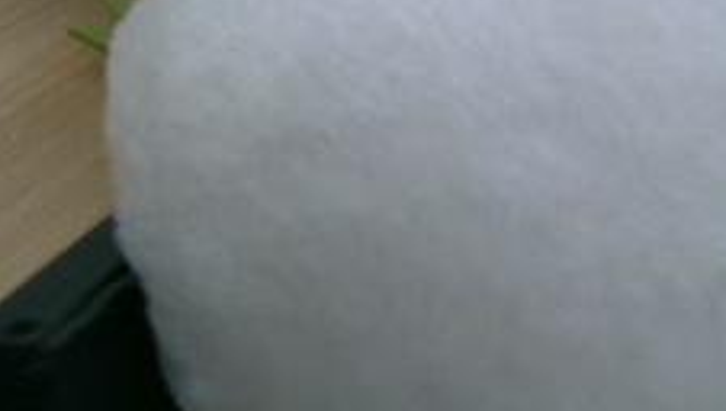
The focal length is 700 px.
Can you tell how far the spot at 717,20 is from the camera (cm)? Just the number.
6.1
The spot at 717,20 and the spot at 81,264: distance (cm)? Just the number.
7.0
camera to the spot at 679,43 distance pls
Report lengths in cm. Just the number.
6.0
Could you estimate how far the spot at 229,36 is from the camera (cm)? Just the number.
7.0
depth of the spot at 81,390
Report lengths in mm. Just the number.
71
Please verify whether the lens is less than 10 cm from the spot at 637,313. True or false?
true
